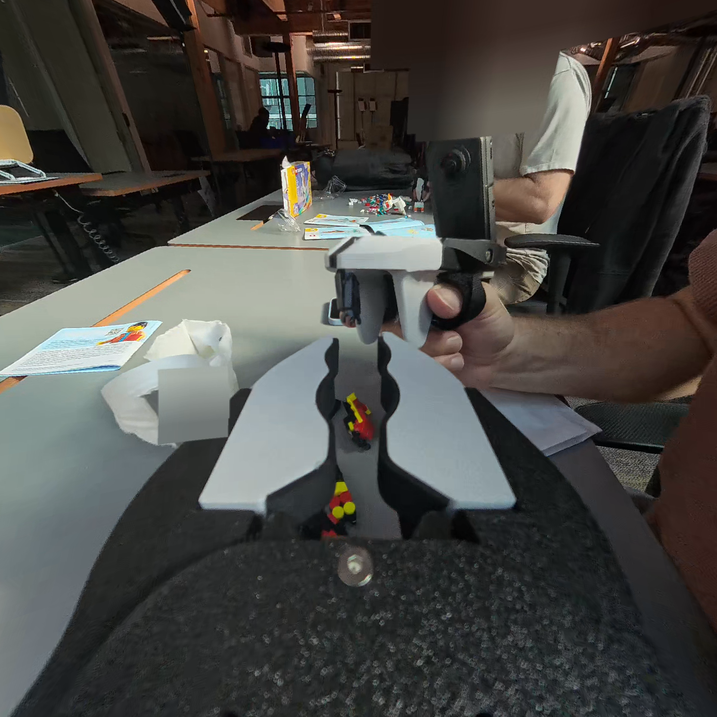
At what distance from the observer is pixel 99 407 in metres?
0.295

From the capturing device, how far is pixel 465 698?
0.123 feet

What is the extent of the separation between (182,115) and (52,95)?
1.834m

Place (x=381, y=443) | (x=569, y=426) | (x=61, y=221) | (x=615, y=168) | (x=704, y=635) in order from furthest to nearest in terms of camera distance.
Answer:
(x=61, y=221)
(x=615, y=168)
(x=569, y=426)
(x=704, y=635)
(x=381, y=443)

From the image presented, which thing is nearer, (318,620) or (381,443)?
(318,620)

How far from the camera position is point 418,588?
0.047 m

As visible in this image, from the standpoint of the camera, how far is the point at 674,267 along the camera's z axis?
1752mm

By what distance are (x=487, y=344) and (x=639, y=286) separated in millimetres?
1063

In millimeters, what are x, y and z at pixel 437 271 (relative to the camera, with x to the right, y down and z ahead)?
(44, -48, 168)

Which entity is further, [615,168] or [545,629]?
[615,168]

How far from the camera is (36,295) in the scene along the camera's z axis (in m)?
2.186

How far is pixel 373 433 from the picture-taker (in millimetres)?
269

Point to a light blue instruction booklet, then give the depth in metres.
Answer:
(81,345), 0.382 metres

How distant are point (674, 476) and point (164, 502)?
1.027ft

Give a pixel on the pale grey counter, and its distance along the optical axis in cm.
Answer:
[240, 295], 50.9 cm

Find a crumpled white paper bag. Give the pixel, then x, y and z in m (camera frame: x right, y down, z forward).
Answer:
[171,346], at (-0.164, -0.011, 0.263)

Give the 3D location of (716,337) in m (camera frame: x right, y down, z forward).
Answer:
(0.306, -0.018, 0.258)

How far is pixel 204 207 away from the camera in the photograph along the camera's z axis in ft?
14.323

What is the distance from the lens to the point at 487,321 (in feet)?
0.678

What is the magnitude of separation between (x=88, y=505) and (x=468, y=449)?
276 mm
